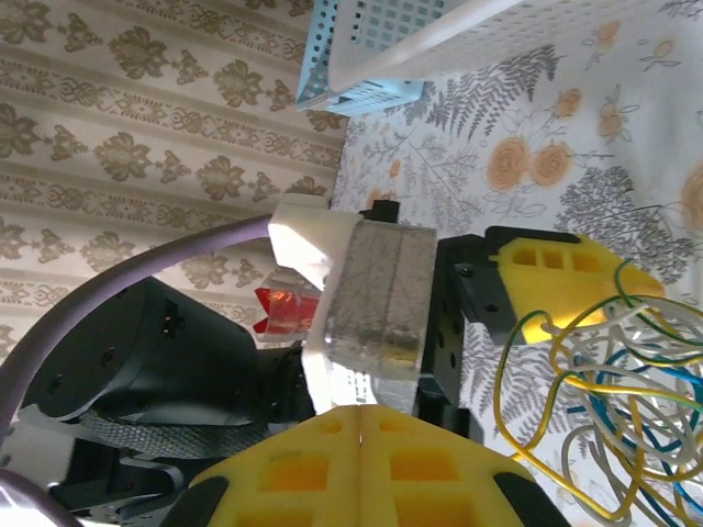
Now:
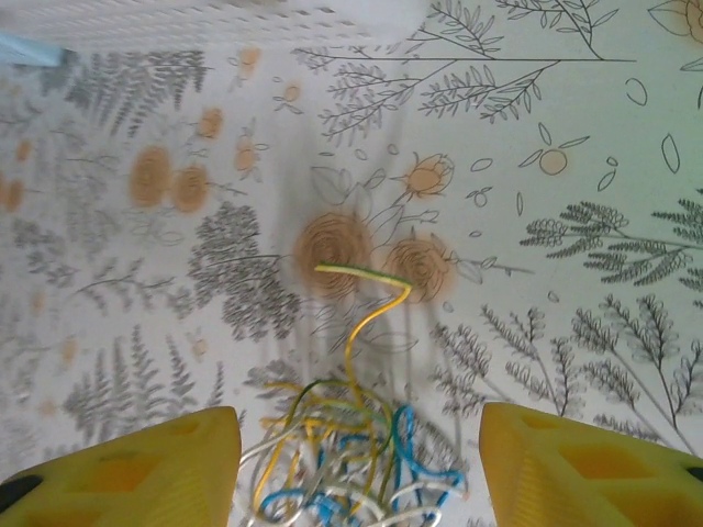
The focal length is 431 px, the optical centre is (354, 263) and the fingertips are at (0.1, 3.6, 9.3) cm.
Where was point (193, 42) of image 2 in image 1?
[544, 39]
